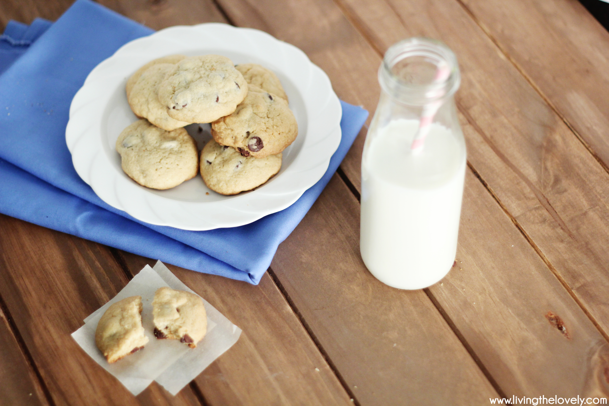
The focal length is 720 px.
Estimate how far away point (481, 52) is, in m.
0.559
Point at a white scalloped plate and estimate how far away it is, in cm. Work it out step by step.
Pixel: (195, 196)
Opposite edges: (66, 140), (338, 118)
Span in the image = √((338 - 66)² + (140 - 118)²) = 273 px
Physical span ≈ 19.0 cm
Distance = focal length × physical span / span in the image = 720 × 19.0 / 273 = 50.1 cm
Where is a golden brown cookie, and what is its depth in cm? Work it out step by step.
Pixel: (257, 125)
Opposite edges: (211, 134), (295, 118)
Span in the image = √((295 - 211)² + (134 - 118)²) = 86 px
Physical span ≈ 5.5 cm
Distance = focal length × physical span / span in the image = 720 × 5.5 / 86 = 46.0 cm
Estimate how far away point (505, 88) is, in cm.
53.8
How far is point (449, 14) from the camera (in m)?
0.585
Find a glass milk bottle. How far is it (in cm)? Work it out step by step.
Pixel: (413, 167)
Opposite edges: (405, 288), (422, 39)
Span in the image = √((422 - 405)² + (288 - 39)²) = 250 px
Physical span ≈ 13.5 cm
Distance = focal length × physical span / span in the image = 720 × 13.5 / 250 = 38.9 cm
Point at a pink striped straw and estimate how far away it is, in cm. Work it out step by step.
Pixel: (430, 108)
Opposite edges: (414, 153), (446, 63)
Span in the image = √((446 - 414)² + (153 - 63)²) = 96 px
Physical span ≈ 4.9 cm
Distance = focal length × physical span / span in the image = 720 × 4.9 / 96 = 36.8 cm
